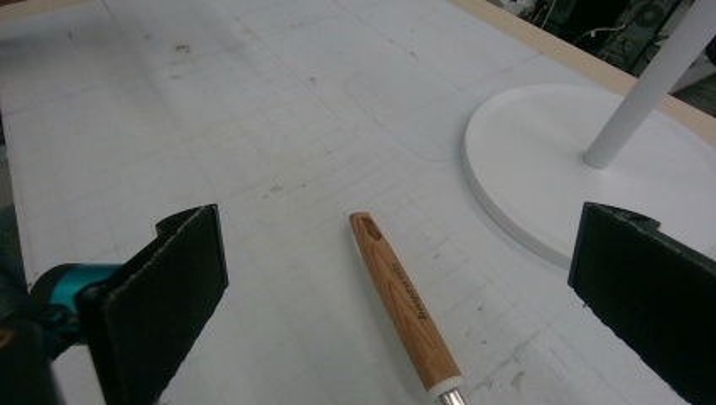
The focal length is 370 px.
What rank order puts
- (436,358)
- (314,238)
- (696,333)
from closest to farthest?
1. (696,333)
2. (436,358)
3. (314,238)

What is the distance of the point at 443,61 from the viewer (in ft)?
1.287

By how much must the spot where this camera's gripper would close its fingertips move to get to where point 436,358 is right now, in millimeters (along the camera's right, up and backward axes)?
(30, -71, -68)

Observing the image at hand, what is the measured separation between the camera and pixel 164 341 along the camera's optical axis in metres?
0.066

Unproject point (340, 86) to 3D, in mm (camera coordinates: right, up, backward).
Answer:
(-17, 112, -358)

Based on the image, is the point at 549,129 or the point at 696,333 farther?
the point at 549,129

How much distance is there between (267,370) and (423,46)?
364 mm

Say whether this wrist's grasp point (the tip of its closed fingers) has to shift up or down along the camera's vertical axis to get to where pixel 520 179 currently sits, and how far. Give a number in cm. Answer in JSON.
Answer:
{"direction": "up", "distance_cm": 2.3}

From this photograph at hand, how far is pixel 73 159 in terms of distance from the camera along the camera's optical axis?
289 millimetres

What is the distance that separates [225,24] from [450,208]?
35.4 cm

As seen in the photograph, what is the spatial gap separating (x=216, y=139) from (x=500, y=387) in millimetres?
270

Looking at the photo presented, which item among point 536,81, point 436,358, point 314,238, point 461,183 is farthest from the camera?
point 536,81

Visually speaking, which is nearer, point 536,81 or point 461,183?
point 461,183

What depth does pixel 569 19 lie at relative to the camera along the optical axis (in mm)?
1381

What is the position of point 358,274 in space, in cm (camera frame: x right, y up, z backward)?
(0.1, -4.5, -23.0)

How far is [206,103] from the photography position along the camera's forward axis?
33.7 centimetres

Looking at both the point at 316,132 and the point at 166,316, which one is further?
the point at 316,132

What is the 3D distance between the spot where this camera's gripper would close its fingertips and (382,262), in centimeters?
10.8

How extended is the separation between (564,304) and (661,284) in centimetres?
17.1

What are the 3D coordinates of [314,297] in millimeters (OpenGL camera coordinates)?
(-25, -58, -220)

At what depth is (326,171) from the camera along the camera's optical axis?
28.6 centimetres

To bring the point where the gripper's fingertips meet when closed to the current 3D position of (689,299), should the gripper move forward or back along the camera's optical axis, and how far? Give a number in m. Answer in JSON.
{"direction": "back", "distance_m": 0.048}

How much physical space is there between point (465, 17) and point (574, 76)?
160 mm

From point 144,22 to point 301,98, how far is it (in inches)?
9.69

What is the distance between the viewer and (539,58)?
40.0 cm

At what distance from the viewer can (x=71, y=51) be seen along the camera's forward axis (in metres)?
0.389

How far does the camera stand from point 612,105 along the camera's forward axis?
0.328m
